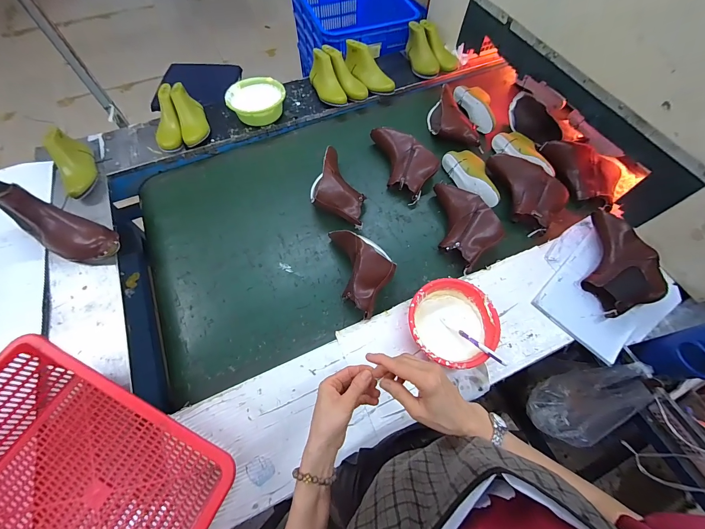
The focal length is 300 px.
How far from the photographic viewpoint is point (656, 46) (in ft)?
2.086

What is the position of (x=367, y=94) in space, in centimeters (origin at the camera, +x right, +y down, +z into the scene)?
(5.3, -60.8, 106.3)

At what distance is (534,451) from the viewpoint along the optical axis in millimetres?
383

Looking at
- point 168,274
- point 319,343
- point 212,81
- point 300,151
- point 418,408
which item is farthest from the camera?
point 212,81

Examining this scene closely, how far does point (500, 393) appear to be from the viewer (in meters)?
1.321

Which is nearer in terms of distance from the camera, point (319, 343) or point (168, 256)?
point (319, 343)

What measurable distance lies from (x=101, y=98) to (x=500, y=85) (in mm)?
1448

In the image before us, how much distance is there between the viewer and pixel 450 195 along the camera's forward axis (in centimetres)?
85.0

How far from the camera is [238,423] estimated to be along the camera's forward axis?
0.610 m

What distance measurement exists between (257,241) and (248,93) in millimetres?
526

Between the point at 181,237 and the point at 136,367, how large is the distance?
421 mm

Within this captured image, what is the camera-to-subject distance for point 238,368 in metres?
0.696

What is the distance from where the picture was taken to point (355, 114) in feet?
3.607

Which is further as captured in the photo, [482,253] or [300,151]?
[300,151]

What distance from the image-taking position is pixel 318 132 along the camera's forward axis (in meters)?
1.035

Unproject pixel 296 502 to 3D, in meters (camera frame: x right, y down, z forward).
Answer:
(-0.074, 0.313, 0.390)

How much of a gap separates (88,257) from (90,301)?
11.2 cm

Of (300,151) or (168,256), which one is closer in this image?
(168,256)

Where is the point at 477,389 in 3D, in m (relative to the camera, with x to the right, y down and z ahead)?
(0.272, 0.272, 0.644)

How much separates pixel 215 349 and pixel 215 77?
116.8 cm

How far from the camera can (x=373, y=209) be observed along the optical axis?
0.898 m

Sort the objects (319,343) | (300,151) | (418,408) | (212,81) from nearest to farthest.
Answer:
(418,408) < (319,343) < (300,151) < (212,81)

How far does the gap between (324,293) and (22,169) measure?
967 millimetres
